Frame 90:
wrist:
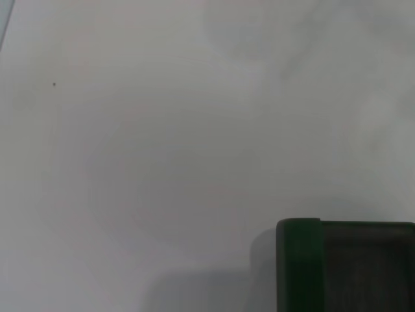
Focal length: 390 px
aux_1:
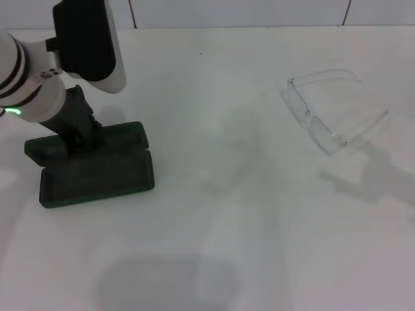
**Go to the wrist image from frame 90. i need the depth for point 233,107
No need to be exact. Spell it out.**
Three hundred fifty-seven millimetres

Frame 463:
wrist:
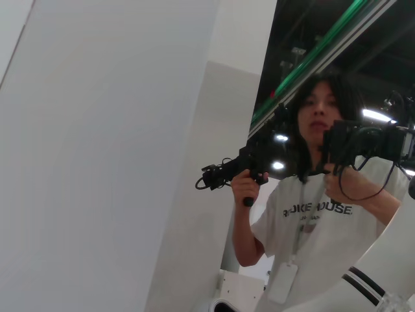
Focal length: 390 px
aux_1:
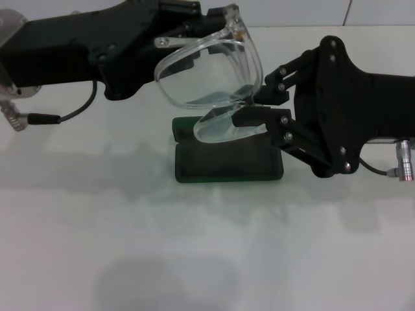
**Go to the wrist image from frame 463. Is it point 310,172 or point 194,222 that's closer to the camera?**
Point 310,172

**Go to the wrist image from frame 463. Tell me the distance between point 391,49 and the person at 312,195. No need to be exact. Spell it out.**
Three thousand seven hundred ninety millimetres

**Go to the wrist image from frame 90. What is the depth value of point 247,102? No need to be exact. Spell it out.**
Three hundred fifty-seven millimetres

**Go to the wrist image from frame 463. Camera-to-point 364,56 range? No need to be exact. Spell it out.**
Four thousand five hundred thirty-three millimetres

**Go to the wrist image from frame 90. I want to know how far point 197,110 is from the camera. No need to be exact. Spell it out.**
Three hundred fifty-eight millimetres

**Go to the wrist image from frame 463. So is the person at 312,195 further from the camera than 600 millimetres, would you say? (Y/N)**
Y

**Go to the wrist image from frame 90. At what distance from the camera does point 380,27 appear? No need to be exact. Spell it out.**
Three hundred sixty-four millimetres

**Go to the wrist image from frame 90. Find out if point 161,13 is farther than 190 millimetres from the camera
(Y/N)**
Y

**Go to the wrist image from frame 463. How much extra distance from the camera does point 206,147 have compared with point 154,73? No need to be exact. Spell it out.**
One thousand one hundred fifty-one millimetres

